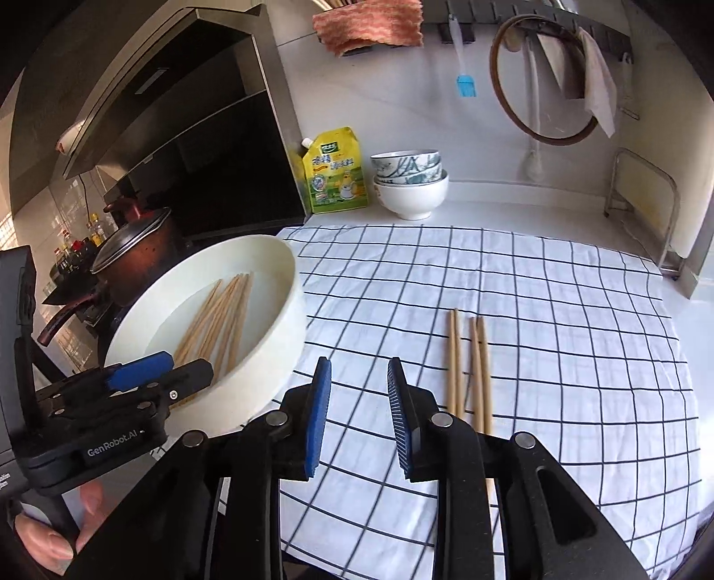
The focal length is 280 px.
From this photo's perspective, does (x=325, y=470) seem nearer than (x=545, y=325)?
Yes

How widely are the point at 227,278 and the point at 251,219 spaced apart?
255 millimetres

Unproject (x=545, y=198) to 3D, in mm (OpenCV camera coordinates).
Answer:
(375, -212, 426)

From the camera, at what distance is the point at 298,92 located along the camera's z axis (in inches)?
16.75

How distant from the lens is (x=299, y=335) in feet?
0.863

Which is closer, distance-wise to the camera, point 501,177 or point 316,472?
point 316,472

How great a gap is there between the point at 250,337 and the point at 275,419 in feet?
0.772

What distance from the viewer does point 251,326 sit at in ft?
0.988

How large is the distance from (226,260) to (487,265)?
37.4 centimetres

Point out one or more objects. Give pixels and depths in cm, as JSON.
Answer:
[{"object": "round white basin", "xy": [285, 312], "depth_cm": 22.2}, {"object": "white checked cloth", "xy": [535, 335], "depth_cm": 24.2}, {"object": "lidded red pot", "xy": [133, 254], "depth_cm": 30.9}, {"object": "yellow pouch", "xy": [335, 171], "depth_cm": 51.5}]

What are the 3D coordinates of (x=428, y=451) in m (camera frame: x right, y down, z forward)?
(0.020, 0.042, 0.069)

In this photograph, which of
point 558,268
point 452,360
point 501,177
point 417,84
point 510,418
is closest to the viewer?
point 510,418

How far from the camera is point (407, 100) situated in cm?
39.7

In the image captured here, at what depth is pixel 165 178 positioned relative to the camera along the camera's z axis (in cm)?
54.6

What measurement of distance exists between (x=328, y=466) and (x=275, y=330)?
118mm

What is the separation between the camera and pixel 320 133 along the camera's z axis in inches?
19.00

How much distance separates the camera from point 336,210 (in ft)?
1.810

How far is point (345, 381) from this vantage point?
253 mm
